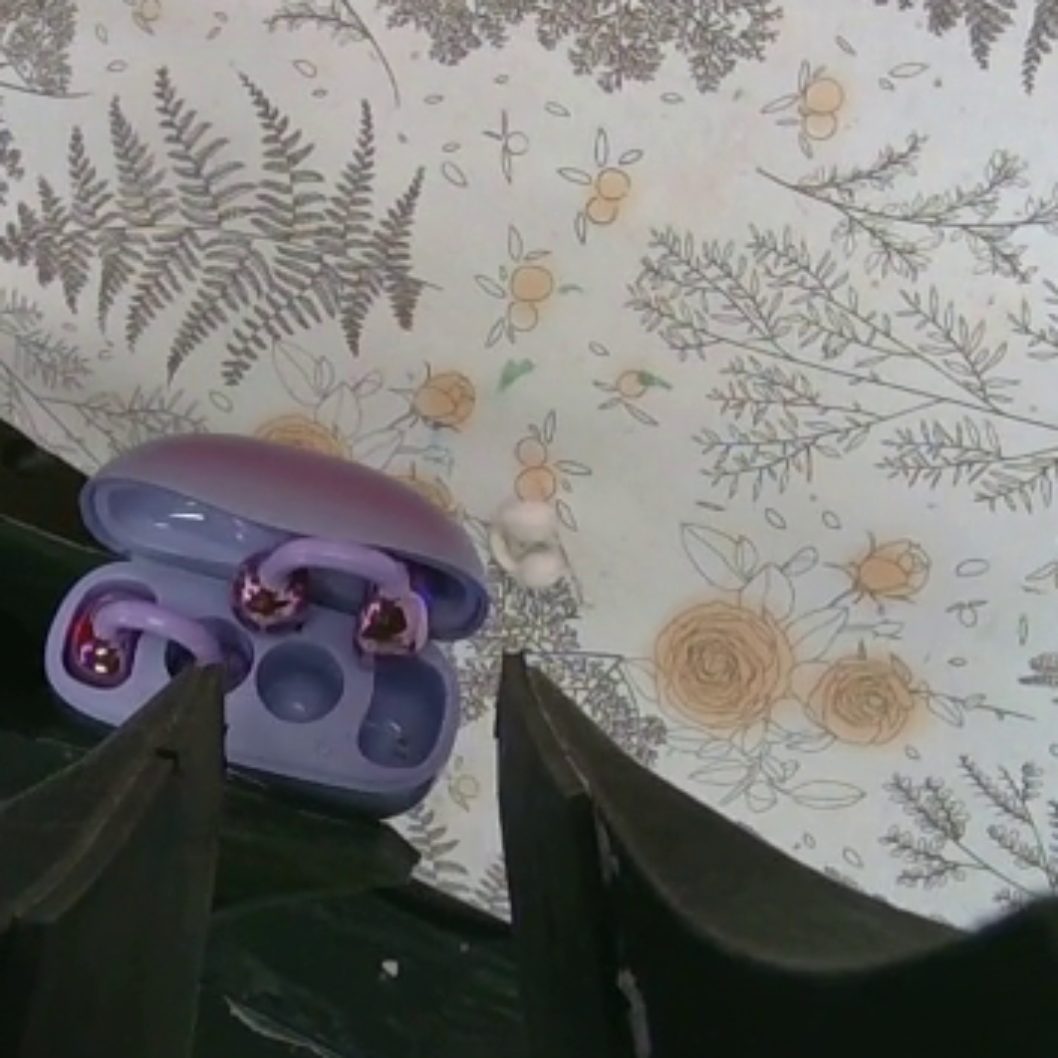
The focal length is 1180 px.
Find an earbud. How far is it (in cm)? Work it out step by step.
Pixel: (103, 641)
Opposite edges: (64, 655), (198, 622)
Size in pixels = √((198 - 64)² + (655 - 622)²) = 138 px
True size ≈ 2.1 cm
Depth = focal length × true size / size in pixels = 1180 × 2.1 / 138 = 18.0 cm
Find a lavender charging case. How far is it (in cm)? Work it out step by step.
Pixel: (327, 724)
Opposite edges: (93, 573), (450, 660)
Size in pixels = √((450 - 93)² + (660 - 573)²) = 367 px
True size ≈ 5.6 cm
Depth = focal length × true size / size in pixels = 1180 × 5.6 / 367 = 18.0 cm
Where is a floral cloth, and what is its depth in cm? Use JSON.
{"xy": [793, 198], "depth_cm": 32.8}
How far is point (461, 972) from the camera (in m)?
0.398
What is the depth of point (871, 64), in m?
0.317
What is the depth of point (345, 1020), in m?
0.414
